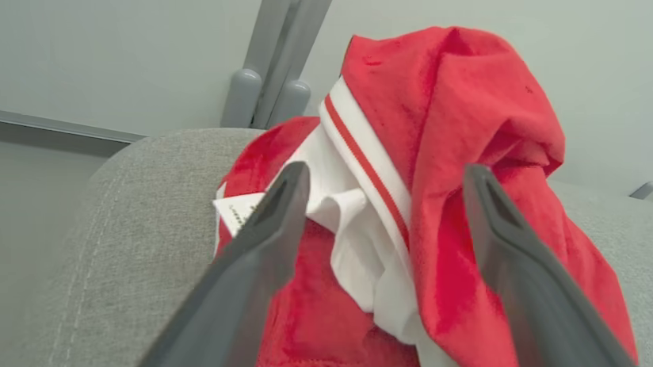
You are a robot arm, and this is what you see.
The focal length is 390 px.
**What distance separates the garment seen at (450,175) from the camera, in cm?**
13.0 cm.

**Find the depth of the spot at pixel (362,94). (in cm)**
15.4 cm.

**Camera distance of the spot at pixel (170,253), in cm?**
20.1 cm.

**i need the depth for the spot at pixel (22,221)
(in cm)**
50.3 cm.

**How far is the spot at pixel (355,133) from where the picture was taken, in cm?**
15.0 cm.

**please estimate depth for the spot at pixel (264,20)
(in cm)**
50.0 cm.

